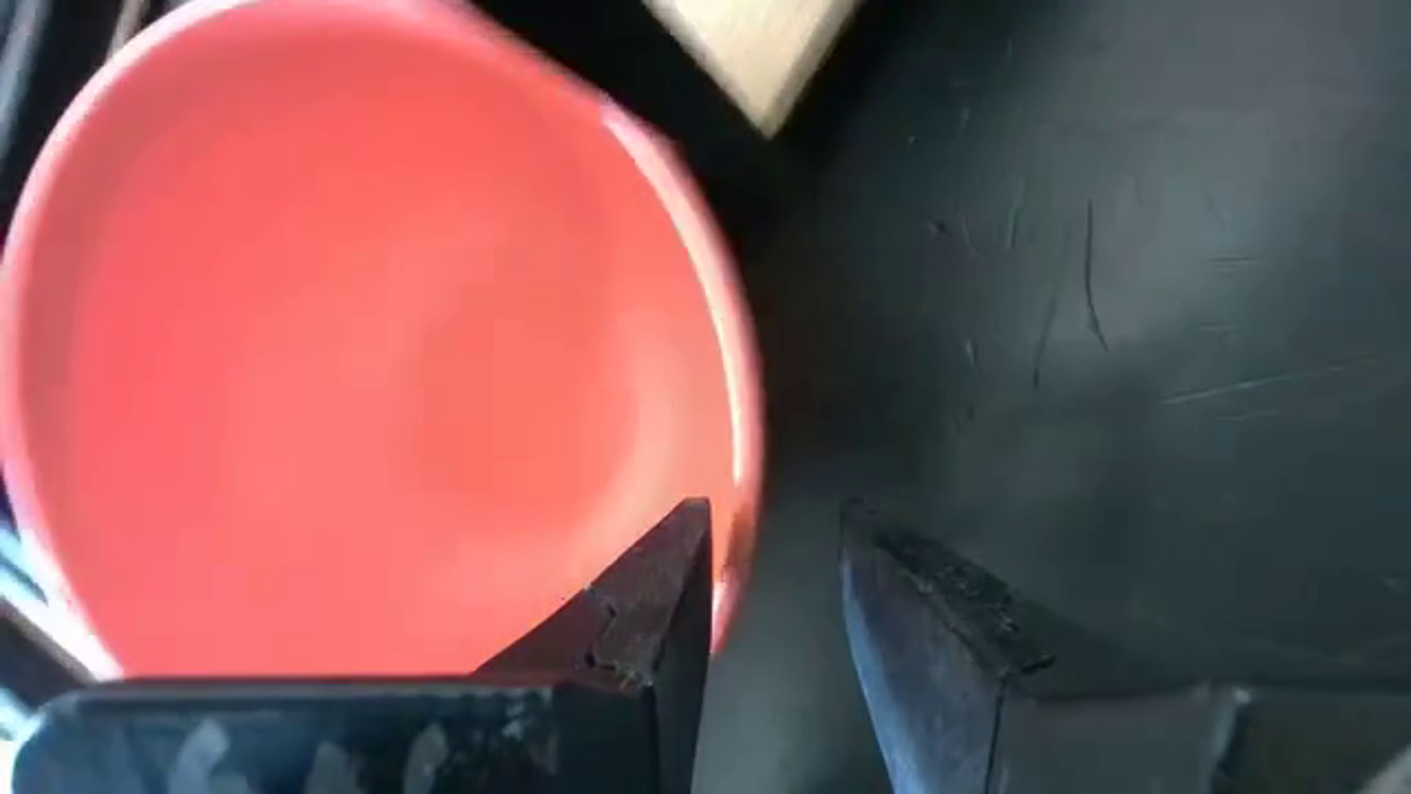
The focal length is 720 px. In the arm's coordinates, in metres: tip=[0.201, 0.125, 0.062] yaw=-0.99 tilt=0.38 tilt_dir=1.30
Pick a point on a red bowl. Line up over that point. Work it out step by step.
Red bowl: pixel (380, 384)
Where the gripper would land: (823, 465)
Offset right in the picture ≈ -0.109 m
Offset up in the picture ≈ 0.019 m
Picture right, in the arm's axes = (cos(yaw), sin(yaw)) = (cos(-0.99), sin(-0.99)) = (0.549, -0.836)
Picture up, in the arm's axes = (-sin(yaw), cos(yaw)) = (0.836, 0.549)
Move = offset right · picture right + offset up · picture up = -0.109 · (0.549, -0.836) + 0.019 · (0.836, 0.549) = (-0.044, 0.102) m
Target = tip + move = (0.201, 0.125) + (-0.044, 0.102) = (0.157, 0.227) m
Length of the move = √((-0.044)² + 0.102²) = 0.111 m
Already lined up (within 0.02 m)? 0.111 ≥ 0.02, so no
